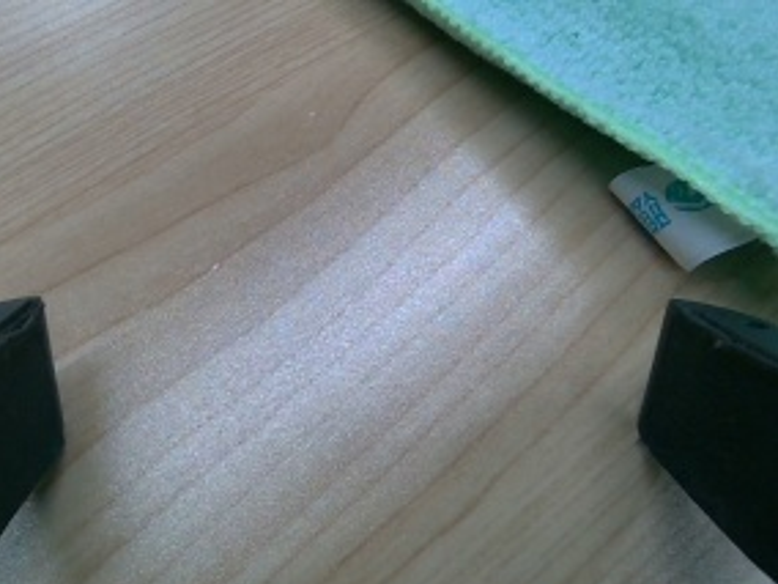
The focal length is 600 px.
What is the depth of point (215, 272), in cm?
10.8
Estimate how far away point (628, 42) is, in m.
0.125
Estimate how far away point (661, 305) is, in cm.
10.7
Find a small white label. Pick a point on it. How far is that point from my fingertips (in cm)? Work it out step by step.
Where the fingertips would meet: pixel (365, 339), depth ≈ 11.2 cm
Small white label: pixel (678, 215), depth ≈ 10.7 cm
Ahead = object depth - fingertip depth = 10.7 - 11.2 = -0.5 cm
Right of the fingertips ≈ 5.6 cm
Down from the fingertips ≈ -2.3 cm
Straight-line distance = √(ahead² + right² + down²) = √((-0.5)² + 5.6² + (-2.3)²) = 6.1 cm
